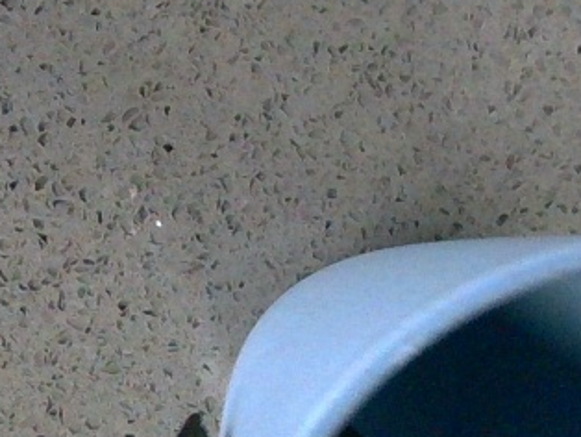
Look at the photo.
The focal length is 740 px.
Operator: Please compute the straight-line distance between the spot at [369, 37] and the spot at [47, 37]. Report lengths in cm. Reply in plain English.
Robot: My estimate is 7.2 cm.
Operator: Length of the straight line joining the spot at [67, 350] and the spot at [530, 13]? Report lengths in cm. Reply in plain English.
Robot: My estimate is 13.1 cm.
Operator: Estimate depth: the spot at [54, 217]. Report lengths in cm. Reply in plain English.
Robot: Its depth is about 16.0 cm.
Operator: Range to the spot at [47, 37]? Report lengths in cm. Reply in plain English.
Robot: The spot at [47, 37] sits about 16.1 cm away.
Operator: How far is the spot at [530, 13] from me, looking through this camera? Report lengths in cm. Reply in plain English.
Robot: Approximately 18.3 cm.
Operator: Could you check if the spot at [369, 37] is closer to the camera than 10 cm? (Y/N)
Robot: N
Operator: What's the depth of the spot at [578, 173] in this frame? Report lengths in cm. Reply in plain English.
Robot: 18.3 cm.
